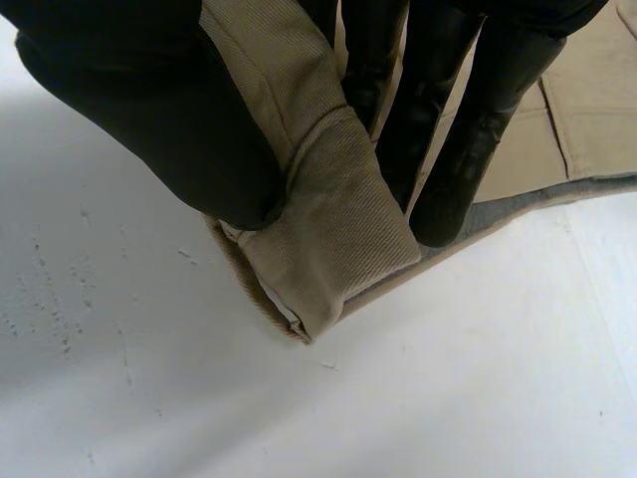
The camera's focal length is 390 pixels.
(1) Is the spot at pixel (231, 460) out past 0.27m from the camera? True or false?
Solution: False
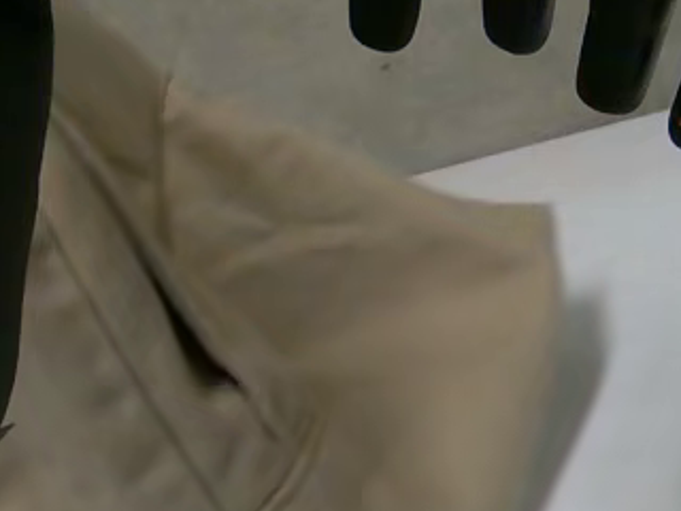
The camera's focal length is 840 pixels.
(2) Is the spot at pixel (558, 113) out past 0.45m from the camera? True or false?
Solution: True
